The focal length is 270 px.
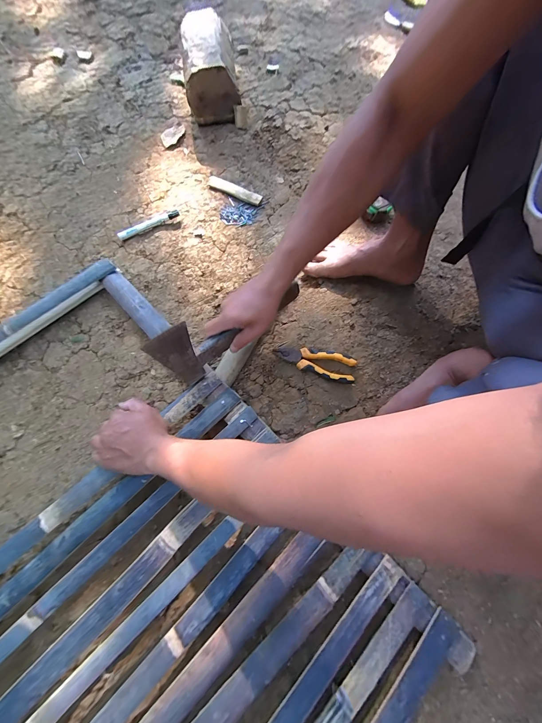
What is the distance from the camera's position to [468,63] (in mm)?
255

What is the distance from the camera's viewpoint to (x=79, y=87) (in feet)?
2.699

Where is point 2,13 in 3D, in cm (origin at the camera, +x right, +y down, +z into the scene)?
(-94.7, -122.7, 96.6)

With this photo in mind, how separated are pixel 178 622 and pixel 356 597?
25.5cm

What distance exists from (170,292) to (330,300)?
0.338 meters

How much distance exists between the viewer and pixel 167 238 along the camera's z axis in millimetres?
621

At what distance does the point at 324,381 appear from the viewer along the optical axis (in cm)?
51.0

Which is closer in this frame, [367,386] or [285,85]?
[367,386]

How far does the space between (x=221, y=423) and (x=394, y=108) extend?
46.3 cm

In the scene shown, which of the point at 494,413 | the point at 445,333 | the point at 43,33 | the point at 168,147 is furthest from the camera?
the point at 43,33

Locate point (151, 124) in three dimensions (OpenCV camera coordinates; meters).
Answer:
(-0.331, -0.656, 0.758)

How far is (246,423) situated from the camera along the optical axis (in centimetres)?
46.3

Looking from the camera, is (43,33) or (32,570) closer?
(32,570)

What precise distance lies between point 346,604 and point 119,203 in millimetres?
921

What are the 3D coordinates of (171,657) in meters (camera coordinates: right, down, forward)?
(-0.131, 0.391, 0.362)

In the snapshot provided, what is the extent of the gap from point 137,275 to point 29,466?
1.339 feet

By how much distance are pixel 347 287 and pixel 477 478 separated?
496 mm

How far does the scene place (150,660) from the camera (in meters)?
0.362

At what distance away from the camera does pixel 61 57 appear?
2.839ft

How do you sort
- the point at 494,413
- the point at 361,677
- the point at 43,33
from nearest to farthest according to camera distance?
the point at 494,413, the point at 361,677, the point at 43,33

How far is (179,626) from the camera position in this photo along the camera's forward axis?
0.378m

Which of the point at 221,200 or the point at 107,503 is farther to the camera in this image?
the point at 221,200

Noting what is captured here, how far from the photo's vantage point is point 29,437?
0.487 m
